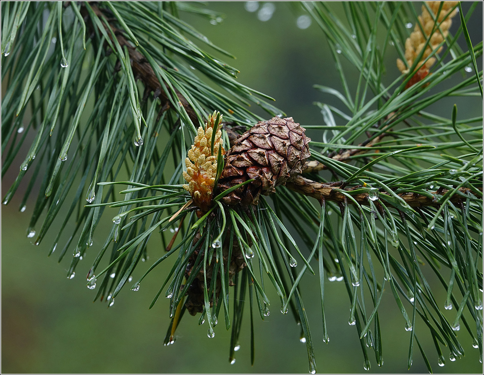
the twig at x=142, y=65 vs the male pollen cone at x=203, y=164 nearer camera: male pollen cone
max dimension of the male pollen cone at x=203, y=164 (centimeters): 3.5
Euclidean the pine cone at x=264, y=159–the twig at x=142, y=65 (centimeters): 8.5
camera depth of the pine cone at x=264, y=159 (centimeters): 18.1
